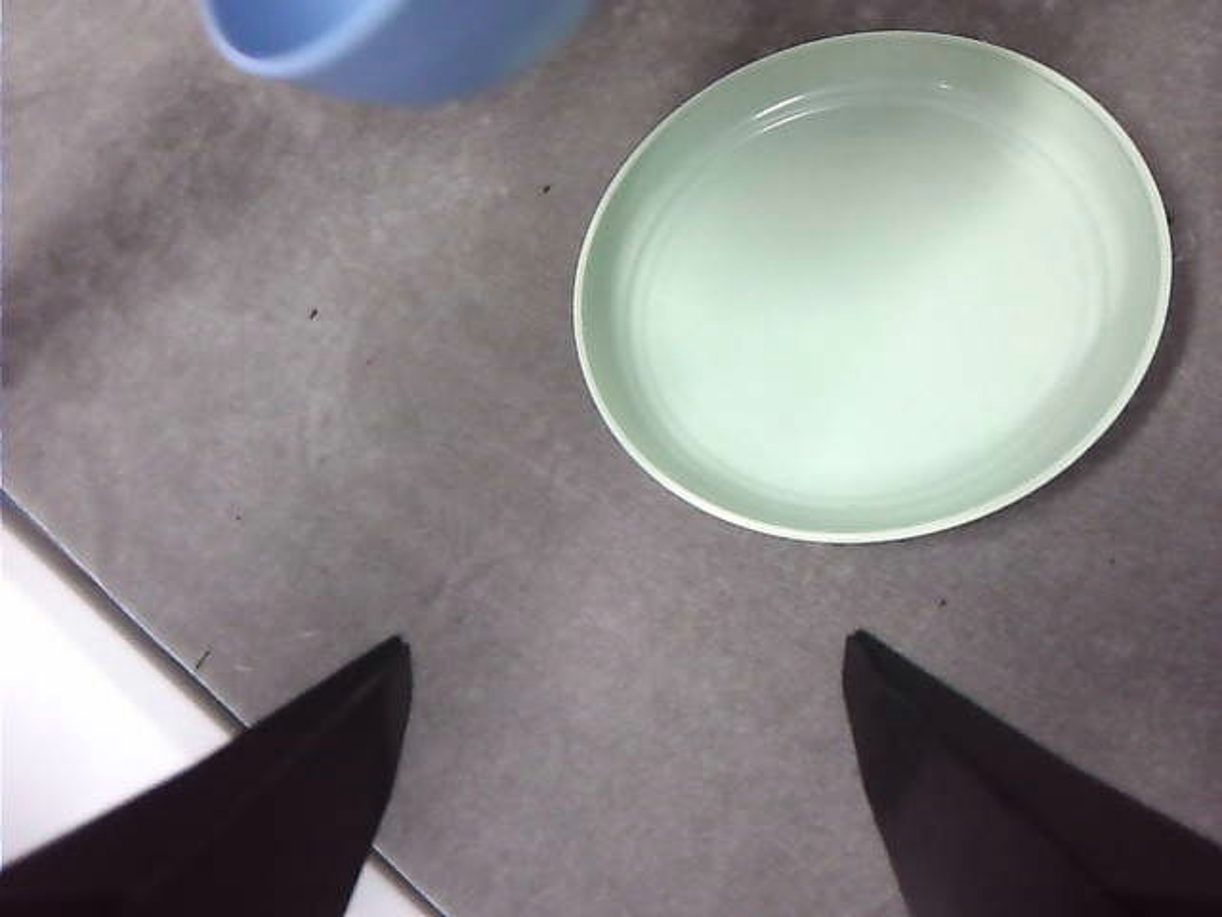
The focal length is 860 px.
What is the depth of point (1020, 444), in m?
0.283
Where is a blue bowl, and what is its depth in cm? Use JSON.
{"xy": [409, 52], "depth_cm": 22.4}
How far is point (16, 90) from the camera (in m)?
0.525
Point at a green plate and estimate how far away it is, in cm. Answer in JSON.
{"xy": [875, 272], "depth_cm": 32.3}
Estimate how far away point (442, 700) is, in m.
0.318
